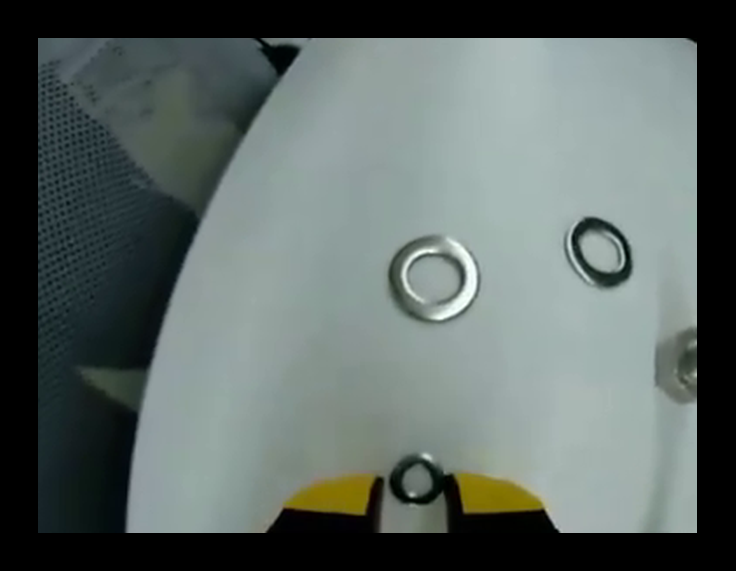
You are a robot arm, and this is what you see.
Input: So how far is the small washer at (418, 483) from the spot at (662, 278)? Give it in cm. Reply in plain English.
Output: That's roughly 14.5 centimetres.
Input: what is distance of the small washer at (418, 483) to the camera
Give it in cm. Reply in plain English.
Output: I'd say 11.7 centimetres.
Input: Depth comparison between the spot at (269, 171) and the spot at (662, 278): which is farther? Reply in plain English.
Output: The farther one is the spot at (269, 171).
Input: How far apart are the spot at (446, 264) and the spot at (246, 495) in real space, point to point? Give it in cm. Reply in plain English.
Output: Around 12.3 centimetres.
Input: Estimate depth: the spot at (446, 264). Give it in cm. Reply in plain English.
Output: The depth is 15.0 centimetres.
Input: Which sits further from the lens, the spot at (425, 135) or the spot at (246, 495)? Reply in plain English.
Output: The spot at (425, 135), I'd say.
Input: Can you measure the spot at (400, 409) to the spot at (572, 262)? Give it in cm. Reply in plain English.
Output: Best guess: 9.6 centimetres.
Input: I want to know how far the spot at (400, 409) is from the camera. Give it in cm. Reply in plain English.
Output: The spot at (400, 409) sits about 12.9 centimetres away.
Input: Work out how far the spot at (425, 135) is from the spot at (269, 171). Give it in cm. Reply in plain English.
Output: It's about 8.2 centimetres.
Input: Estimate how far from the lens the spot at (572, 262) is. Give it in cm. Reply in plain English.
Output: Somewhere near 14.3 centimetres.
